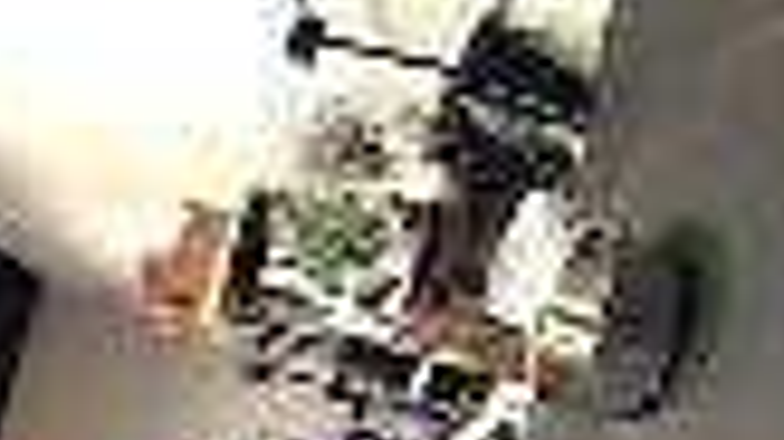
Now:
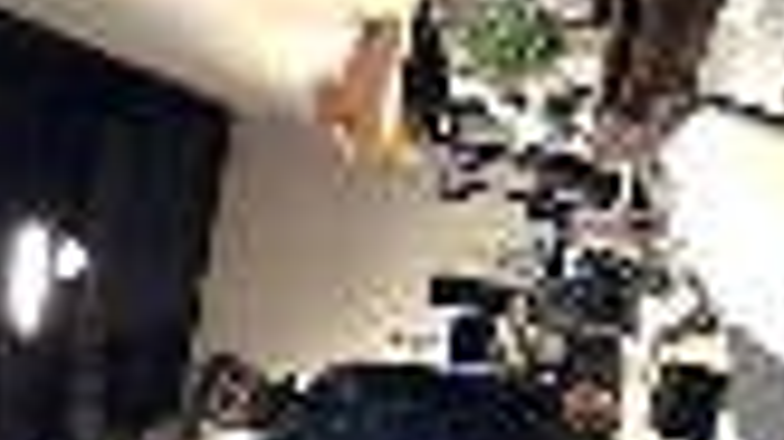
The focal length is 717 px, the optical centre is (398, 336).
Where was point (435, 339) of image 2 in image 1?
out of view
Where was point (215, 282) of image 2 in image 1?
out of view
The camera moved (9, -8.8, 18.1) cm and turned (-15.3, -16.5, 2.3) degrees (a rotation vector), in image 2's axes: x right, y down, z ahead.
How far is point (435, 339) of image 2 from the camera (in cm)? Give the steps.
Same point in image 1: out of view, so can't triangulate
Depth by eye ≈ 670.7 cm
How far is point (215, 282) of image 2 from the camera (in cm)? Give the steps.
Same point in image 1: out of view, so can't triangulate
Depth by eye ≈ 710.2 cm
